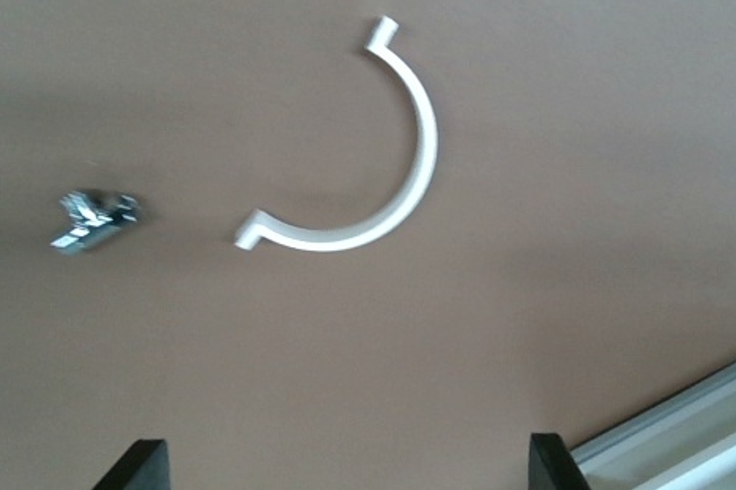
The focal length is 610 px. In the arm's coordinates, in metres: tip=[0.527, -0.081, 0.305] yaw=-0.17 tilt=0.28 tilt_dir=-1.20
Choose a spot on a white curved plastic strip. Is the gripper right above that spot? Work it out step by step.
White curved plastic strip: pixel (262, 224)
Going straight down, the gripper lands at: (313, 170)
Error right in the image ≈ -0.040 m
Error up in the image ≈ -0.034 m
Image right, in the arm's axes = (cos(yaw), sin(yaw)) = (cos(-0.17), sin(-0.17)) = (0.986, -0.169)
Image up, in the arm's axes = (-sin(yaw), cos(yaw)) = (0.169, 0.986)
Move = error right · image right + error up · image up = -0.040 · (0.986, -0.169) + (-0.034) · (0.169, 0.986) = (-0.045, -0.027) m
Goal = tip + move = (0.527, -0.081) + (-0.045, -0.027) = (0.482, -0.108) m
Distance to move = √((-0.045)² + (-0.027)²) = 0.052 m
Lined up (within 0.02 m)? 0.052 ≥ 0.02, so no
